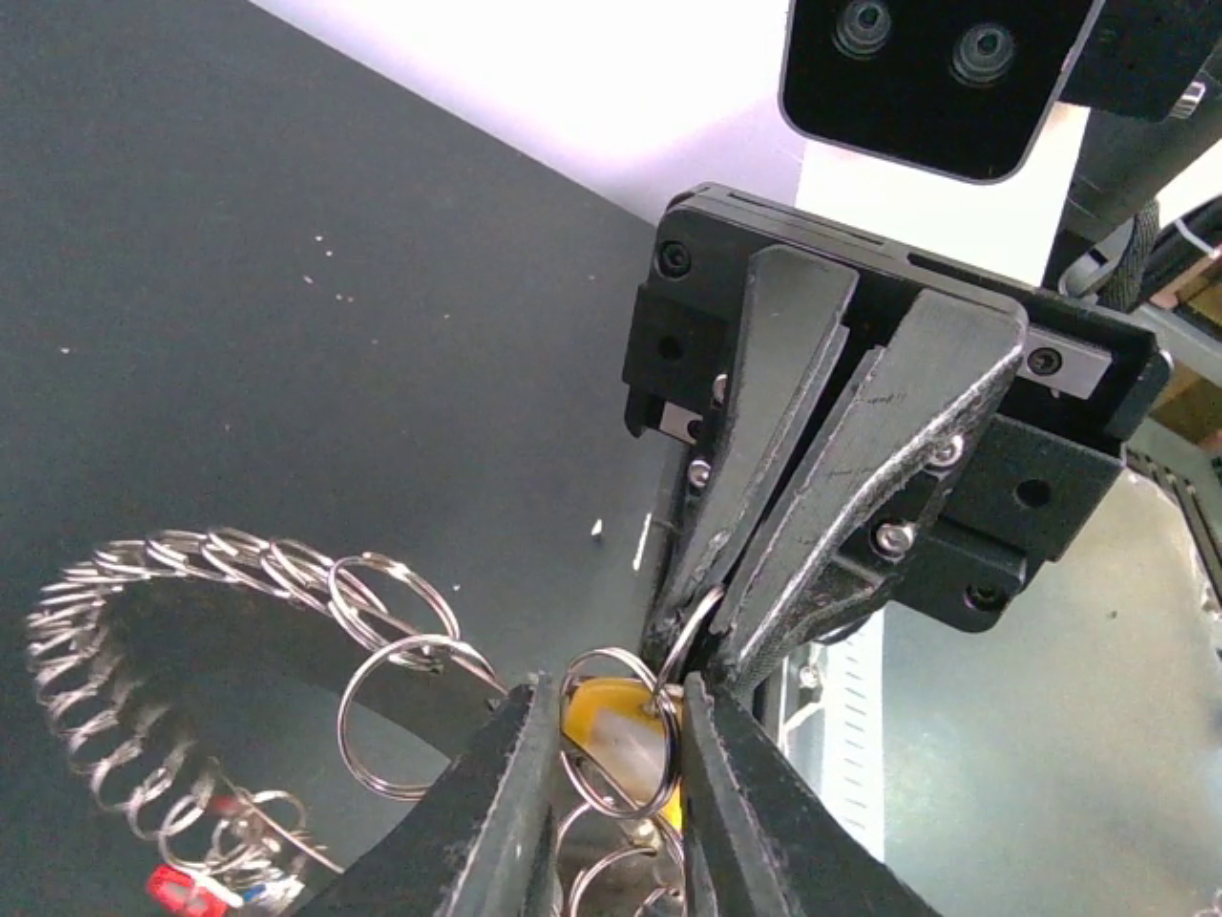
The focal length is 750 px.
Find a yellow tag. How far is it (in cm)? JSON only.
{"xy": [608, 721], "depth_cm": 10.5}
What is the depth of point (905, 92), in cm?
11.8
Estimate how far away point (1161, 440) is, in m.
2.744
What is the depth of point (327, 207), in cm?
50.0
